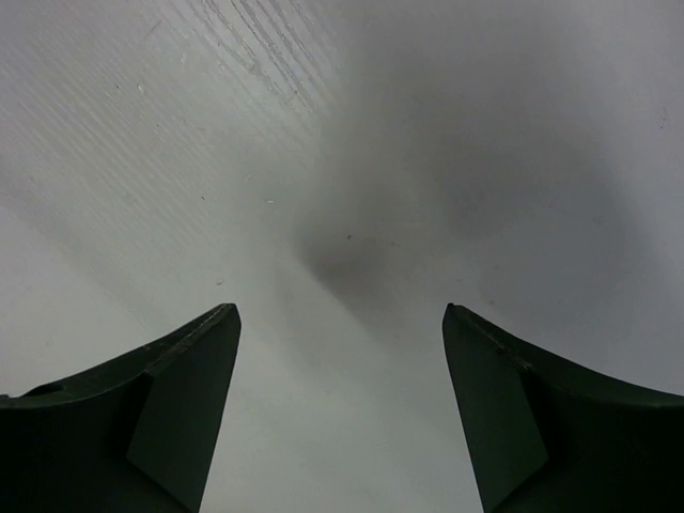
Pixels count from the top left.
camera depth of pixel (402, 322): 7.3 in.
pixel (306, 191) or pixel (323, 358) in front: Pixel (306, 191).
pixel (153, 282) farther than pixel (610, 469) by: 5.8 in.
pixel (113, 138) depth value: 6.6 in.
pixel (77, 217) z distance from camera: 7.6 in.
